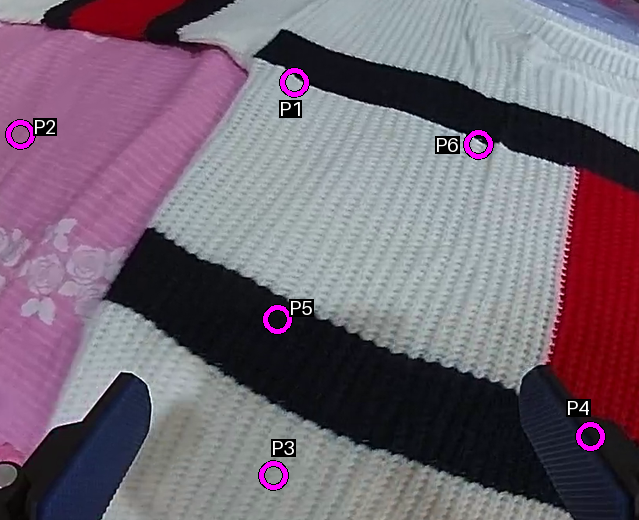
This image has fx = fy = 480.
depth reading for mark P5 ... 22.9 centimetres
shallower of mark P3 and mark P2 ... mark P3
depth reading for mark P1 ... 31.6 centimetres
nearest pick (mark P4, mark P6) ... mark P4
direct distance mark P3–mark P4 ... 15.2 centimetres
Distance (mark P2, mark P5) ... 26.3 centimetres
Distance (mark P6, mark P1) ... 13.2 centimetres
